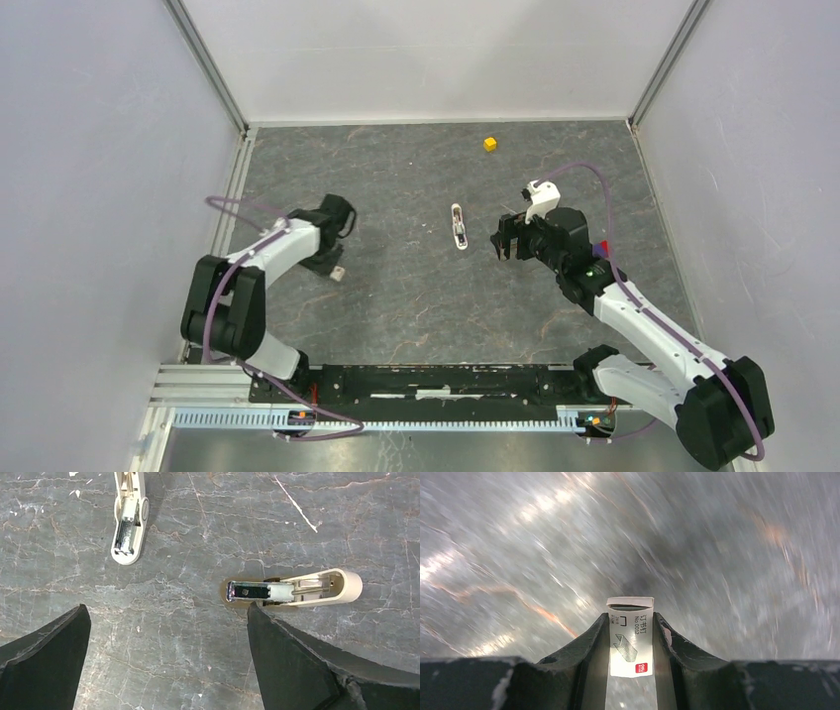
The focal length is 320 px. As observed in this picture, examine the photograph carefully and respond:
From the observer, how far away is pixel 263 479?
31.2 cm

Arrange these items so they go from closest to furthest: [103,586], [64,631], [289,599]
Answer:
[64,631] < [289,599] < [103,586]

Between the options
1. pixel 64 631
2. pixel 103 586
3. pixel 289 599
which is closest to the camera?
pixel 64 631

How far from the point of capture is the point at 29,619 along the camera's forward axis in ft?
0.962

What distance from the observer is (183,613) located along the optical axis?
29.1 centimetres

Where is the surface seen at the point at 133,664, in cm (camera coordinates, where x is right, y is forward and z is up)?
(-7.0, 28.4, -6.6)

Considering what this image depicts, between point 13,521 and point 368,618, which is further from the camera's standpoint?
point 13,521

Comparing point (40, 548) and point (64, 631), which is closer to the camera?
point (64, 631)

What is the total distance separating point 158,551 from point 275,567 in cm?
11.0

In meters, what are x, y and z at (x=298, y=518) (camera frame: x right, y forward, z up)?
(0.081, 0.304, 0.068)

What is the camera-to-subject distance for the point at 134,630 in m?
0.289

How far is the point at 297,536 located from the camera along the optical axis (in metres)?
0.302

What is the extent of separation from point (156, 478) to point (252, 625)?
0.226m

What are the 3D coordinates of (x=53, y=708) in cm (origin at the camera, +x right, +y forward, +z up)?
(-5.1, 10.0, -3.8)

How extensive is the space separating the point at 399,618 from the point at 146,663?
218 mm

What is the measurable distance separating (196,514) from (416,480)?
0.202 m

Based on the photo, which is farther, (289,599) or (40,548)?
(40,548)

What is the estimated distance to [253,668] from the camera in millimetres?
282

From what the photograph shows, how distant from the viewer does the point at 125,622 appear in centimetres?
29.1

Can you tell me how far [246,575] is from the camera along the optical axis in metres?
0.296

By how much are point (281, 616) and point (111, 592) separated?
15.8 centimetres

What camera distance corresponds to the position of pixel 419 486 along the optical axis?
307 mm

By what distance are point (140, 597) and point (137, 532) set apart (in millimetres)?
63
